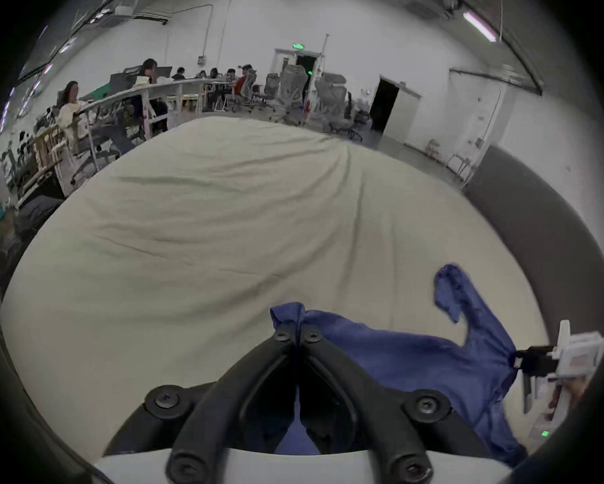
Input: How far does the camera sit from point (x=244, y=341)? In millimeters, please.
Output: 218 mm
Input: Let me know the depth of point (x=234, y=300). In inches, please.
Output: 9.9 in
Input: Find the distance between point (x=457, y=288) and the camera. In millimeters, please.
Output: 378 mm
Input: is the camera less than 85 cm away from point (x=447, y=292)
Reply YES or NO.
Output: YES
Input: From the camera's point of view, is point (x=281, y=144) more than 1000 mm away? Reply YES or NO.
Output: NO
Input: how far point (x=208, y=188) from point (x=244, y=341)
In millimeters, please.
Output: 365 mm
